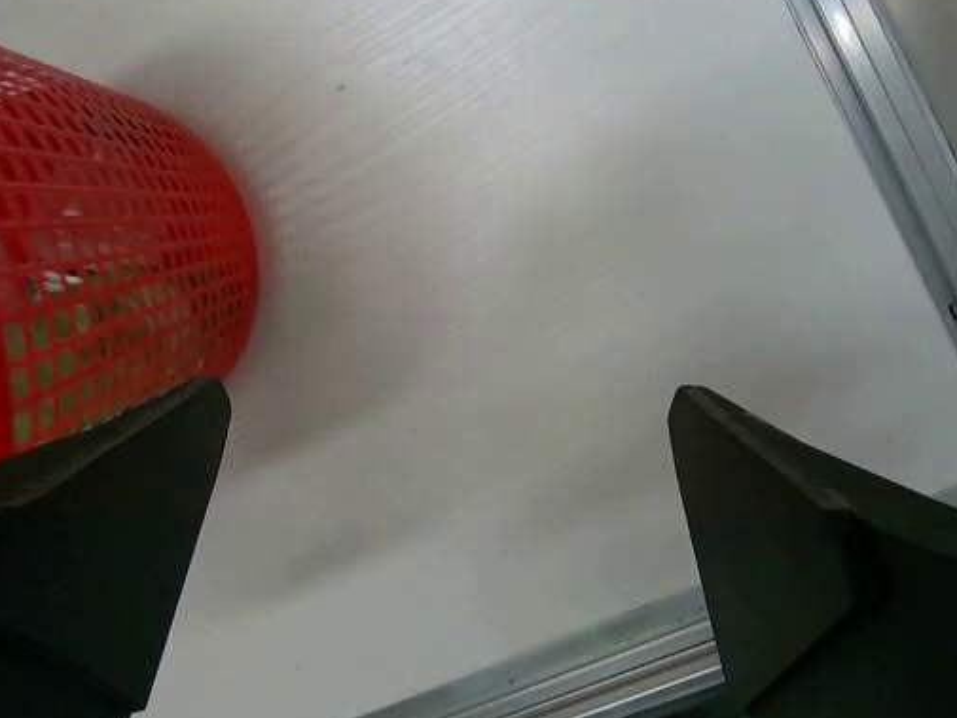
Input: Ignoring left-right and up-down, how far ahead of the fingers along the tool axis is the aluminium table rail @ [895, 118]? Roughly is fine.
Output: 20 cm.
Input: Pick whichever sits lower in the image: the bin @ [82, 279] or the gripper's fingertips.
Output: The gripper's fingertips.
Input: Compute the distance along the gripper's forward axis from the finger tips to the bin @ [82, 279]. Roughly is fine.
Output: 6 cm.
